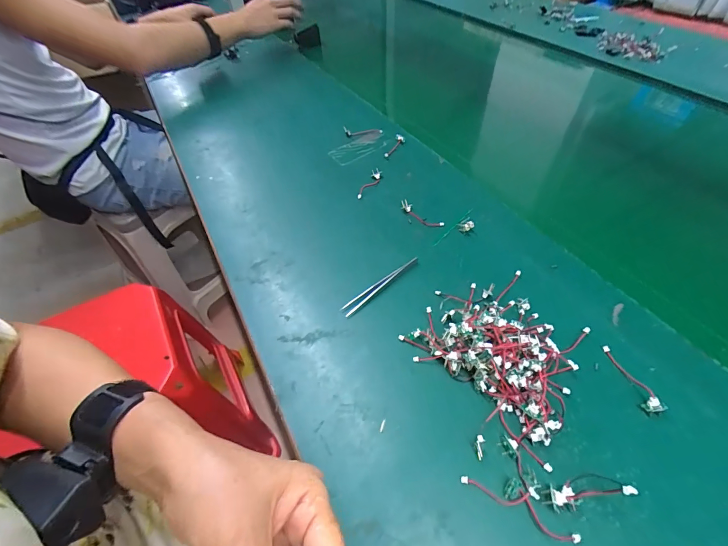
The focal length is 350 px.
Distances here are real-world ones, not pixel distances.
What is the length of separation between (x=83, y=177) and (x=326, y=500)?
107.7 centimetres

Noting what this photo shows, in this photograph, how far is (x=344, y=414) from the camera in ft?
0.953

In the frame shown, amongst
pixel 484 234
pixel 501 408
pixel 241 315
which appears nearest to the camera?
pixel 501 408

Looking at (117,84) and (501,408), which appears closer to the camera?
(501,408)

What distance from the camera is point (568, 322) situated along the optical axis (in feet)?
1.091

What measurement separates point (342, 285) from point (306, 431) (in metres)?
0.150

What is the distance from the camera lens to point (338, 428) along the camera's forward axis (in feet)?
0.931

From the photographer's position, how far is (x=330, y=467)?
266 millimetres

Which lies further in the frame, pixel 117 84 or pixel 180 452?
pixel 117 84

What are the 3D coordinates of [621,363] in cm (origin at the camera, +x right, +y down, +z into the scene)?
(23.0, 8.1, 30.8)

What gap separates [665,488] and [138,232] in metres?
1.220

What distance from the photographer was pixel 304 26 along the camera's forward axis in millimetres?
989

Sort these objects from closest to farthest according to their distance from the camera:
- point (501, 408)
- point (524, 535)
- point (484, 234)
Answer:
point (524, 535) → point (501, 408) → point (484, 234)

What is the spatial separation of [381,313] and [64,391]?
26.5cm

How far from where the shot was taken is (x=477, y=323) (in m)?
0.311

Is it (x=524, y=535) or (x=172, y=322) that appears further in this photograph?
(x=172, y=322)

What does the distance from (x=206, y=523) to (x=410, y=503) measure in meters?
0.139

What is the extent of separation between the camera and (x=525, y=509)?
0.790 ft

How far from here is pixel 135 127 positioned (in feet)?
3.409

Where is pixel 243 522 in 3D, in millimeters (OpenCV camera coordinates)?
(-63, 130, 179)

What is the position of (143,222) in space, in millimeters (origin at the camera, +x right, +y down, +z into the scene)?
(-652, -150, 1023)

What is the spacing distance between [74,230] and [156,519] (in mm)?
2648

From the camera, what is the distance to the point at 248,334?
1.132 feet
